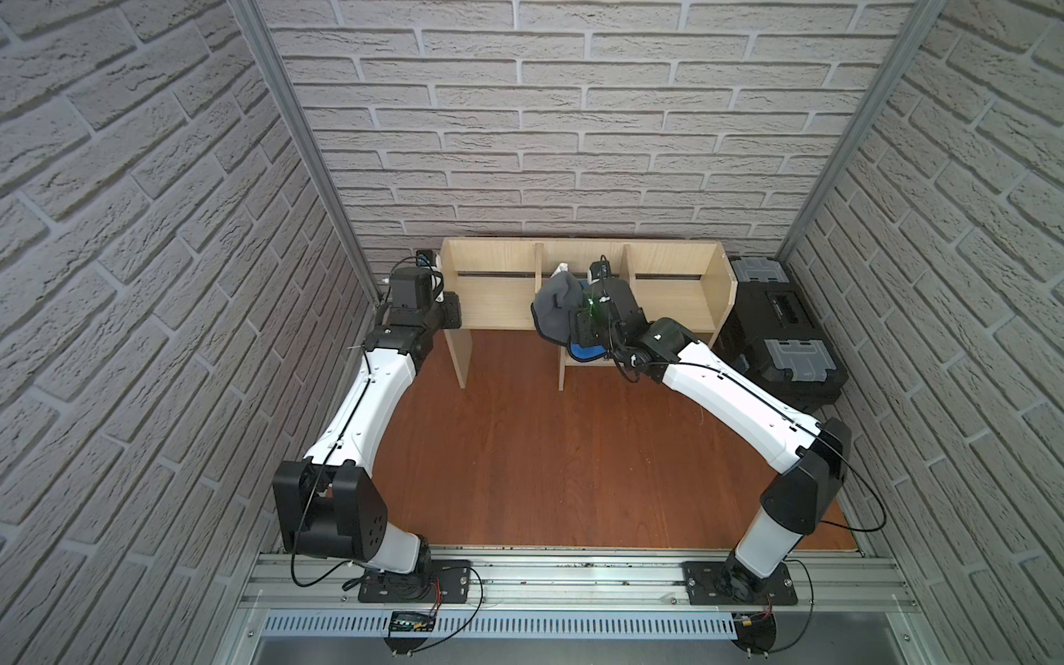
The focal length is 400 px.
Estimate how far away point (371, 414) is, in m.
0.485
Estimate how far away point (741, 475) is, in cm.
89.7
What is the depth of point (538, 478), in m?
0.886
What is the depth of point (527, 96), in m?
0.832
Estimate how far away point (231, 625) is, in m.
0.715
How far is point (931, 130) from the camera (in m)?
0.705
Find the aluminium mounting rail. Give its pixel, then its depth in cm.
(289, 582), 40.4 cm
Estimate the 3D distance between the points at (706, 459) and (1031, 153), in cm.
71.5
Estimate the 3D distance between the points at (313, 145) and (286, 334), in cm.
42.4
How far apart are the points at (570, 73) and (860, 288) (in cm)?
75.9
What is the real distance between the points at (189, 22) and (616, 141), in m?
0.759
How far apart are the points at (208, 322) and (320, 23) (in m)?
0.573
